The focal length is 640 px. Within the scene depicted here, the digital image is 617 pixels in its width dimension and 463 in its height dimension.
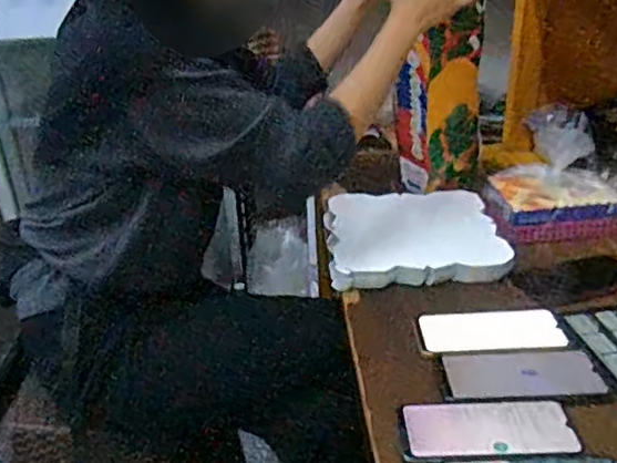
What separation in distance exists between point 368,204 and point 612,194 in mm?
359

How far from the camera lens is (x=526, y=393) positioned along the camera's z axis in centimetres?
68.6

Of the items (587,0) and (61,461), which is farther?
(587,0)

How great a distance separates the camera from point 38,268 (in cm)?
84.5

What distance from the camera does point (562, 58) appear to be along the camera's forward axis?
1184 millimetres

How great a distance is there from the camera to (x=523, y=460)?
1.968 ft

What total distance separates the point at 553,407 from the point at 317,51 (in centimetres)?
65.8

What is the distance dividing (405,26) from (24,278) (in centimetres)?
60.8

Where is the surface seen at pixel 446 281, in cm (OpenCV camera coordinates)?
(18.7, 6.8, 88.4)

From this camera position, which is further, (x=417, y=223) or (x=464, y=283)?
(x=417, y=223)

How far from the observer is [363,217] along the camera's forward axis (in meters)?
1.017

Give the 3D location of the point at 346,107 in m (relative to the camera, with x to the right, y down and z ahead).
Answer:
(0.047, -0.155, 0.813)

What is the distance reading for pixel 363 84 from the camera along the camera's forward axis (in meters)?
0.827

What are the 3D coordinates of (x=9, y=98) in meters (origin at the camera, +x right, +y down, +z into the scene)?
(-0.738, -0.329, 1.550)

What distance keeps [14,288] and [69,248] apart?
10.6 cm

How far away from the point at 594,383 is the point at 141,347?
0.563m

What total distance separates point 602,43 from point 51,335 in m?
1.009

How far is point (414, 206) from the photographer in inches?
41.49

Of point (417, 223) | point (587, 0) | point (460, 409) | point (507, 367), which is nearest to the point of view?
point (460, 409)

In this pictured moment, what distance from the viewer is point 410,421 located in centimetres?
64.3

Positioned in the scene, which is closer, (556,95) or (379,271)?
(379,271)

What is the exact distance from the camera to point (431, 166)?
106.6 centimetres

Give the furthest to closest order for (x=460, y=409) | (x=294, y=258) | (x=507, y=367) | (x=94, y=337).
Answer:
1. (x=294, y=258)
2. (x=94, y=337)
3. (x=507, y=367)
4. (x=460, y=409)
